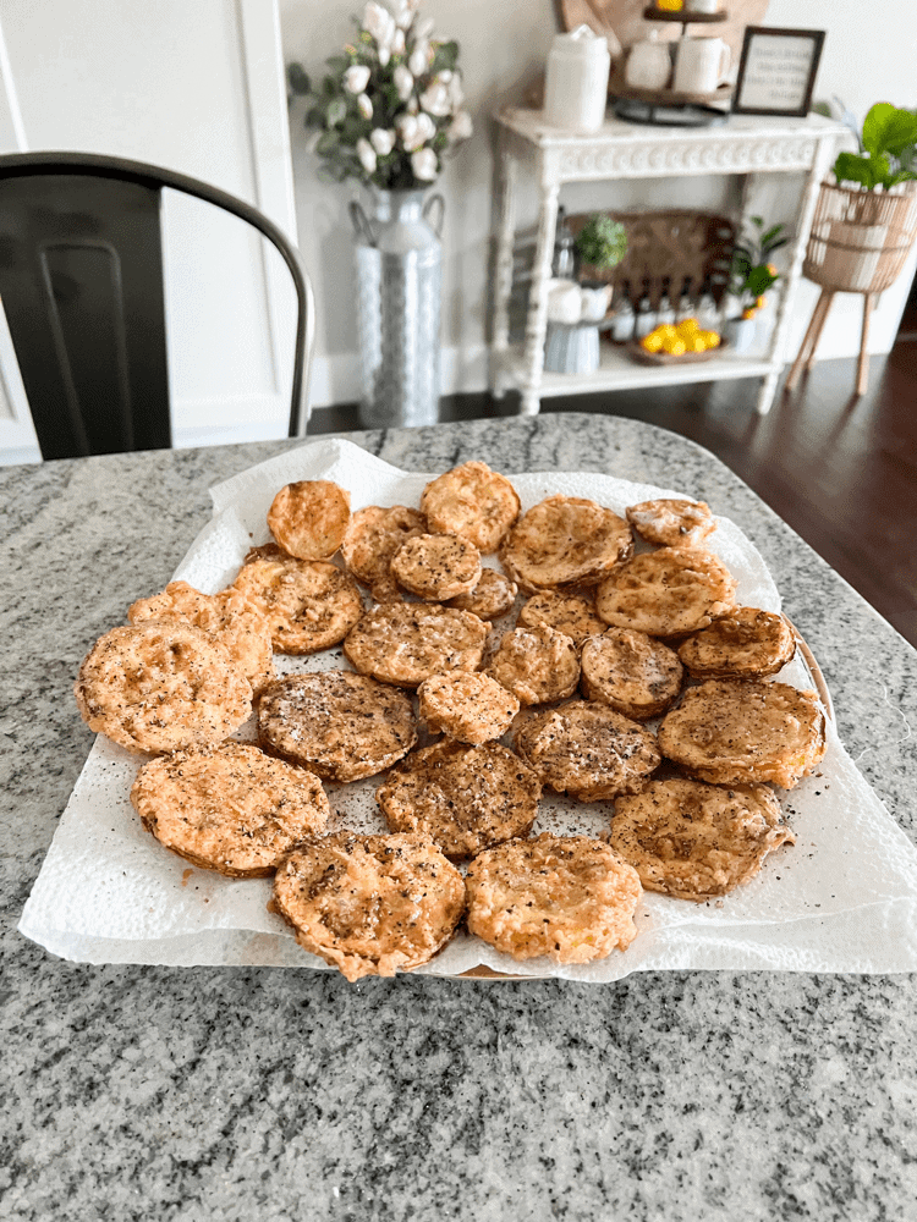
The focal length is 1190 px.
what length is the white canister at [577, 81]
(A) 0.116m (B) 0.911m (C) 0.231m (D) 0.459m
(C) 0.231m
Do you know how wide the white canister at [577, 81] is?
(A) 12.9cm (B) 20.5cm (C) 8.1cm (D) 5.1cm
(A) 12.9cm
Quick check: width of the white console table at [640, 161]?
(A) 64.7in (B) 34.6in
(B) 34.6in
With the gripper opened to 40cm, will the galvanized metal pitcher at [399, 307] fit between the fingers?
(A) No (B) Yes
(B) Yes
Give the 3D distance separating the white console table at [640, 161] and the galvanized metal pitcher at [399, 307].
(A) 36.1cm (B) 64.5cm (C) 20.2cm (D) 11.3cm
(B) 64.5cm
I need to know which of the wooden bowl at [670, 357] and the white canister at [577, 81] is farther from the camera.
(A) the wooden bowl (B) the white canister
(A) the wooden bowl
